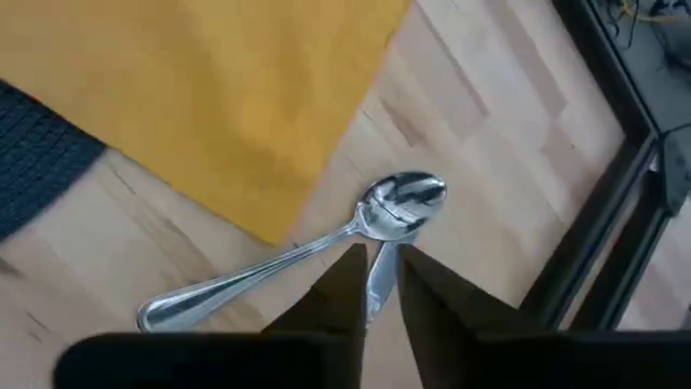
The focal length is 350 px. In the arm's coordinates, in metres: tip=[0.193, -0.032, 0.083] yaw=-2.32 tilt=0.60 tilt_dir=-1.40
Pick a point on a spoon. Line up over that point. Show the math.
Spoon: at (402, 205)
Spot straight below the gripper: (301, 243)
Gap right in the picture ≈ 0.060 m
Gap up in the picture ≈ 0.023 m
Picture right, in the arm's axes = (cos(yaw), sin(yaw)) = (cos(-2.32), sin(-2.32)) = (-0.681, -0.732)
Picture up, in the arm's axes = (-sin(yaw), cos(yaw)) = (0.732, -0.681)
Move = gap right × picture right + gap up × picture up = 0.060 × (-0.681, -0.732) + 0.023 × (0.732, -0.681) = (-0.024, -0.060) m
Target = tip + move = (0.193, -0.032) + (-0.024, -0.060) = (0.169, -0.092) m
Distance to move = √((-0.024)² + (-0.060)²) = 0.065 m
Already lined up (within 0.02 m)? 0.065 ≥ 0.02, so no
